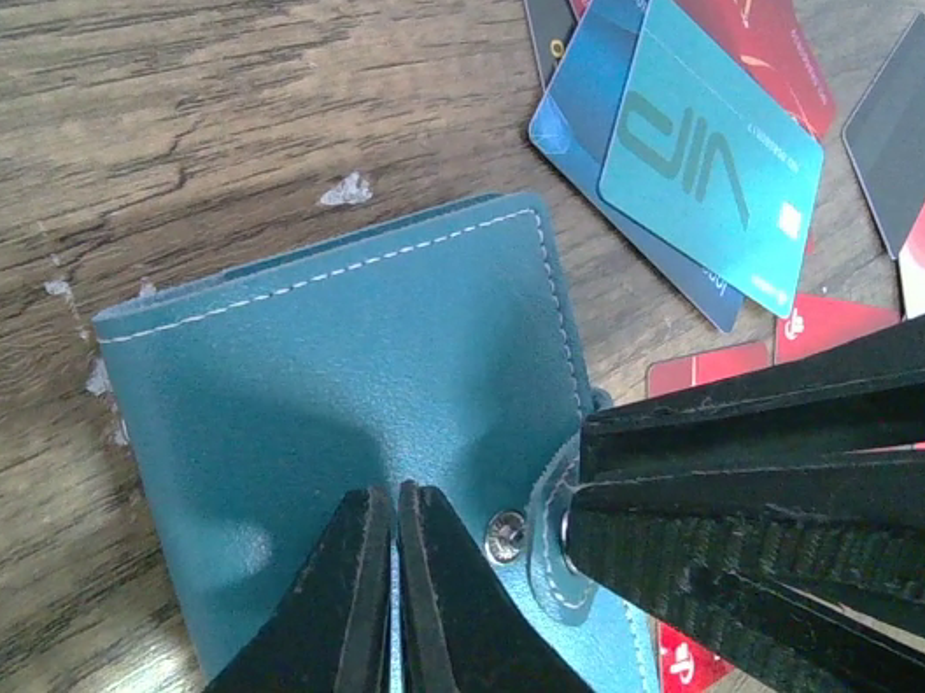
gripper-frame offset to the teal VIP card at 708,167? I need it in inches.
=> Right: 3.1 inches; up: 1.0 inches; forward: 3.8 inches
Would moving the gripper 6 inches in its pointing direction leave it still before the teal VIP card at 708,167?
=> No
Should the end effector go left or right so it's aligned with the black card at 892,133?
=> Right
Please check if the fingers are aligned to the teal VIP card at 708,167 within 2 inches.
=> No
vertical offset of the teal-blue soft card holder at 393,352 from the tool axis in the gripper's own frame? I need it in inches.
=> Up: 0.8 inches
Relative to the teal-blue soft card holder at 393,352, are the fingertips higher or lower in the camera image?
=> Lower
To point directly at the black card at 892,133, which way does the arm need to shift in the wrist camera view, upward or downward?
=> Up
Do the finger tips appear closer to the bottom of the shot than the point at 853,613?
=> No
